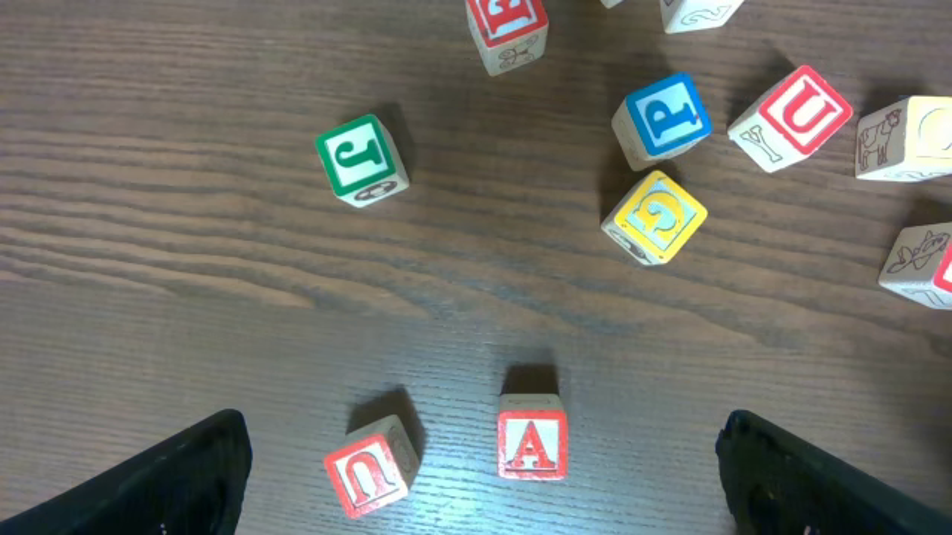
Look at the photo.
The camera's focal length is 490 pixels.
the umbrella-marked cube at pixel (662, 121) distance (gripper tips): 169 millimetres.
the block at pixel (372, 467) from gripper fingertips: 136 millimetres.
